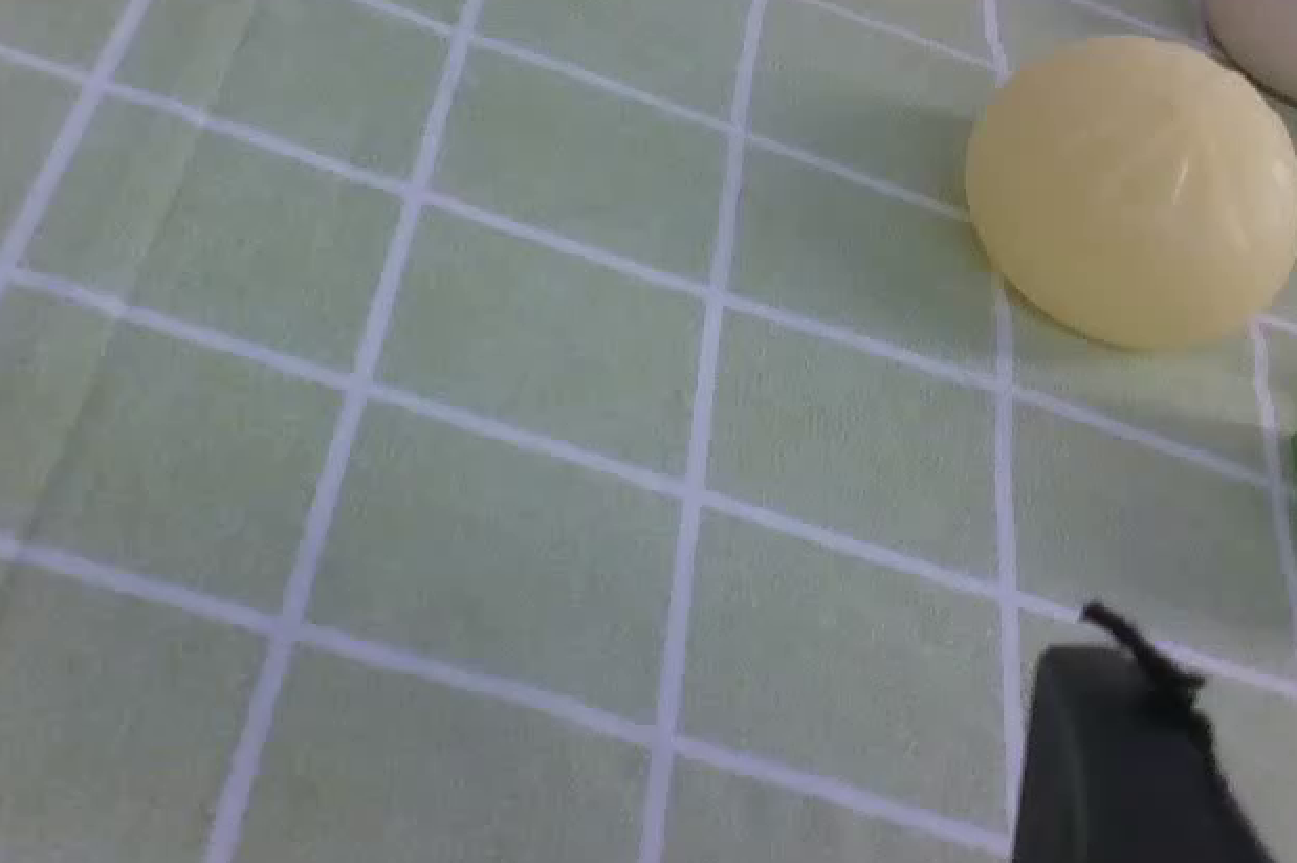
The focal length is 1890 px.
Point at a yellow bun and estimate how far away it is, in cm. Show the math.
Pixel: (1130, 149)
Opposite edges: (1134, 36), (1134, 346)
Apparent size = 346 − 36 = 310 px
Actual size ≈ 4.9 cm
Depth = focal length × actual size / apparent size = 1890 × 4.9 / 310 = 29.9 cm
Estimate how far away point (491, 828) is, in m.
0.215
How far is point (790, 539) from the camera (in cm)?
25.9
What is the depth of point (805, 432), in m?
0.273
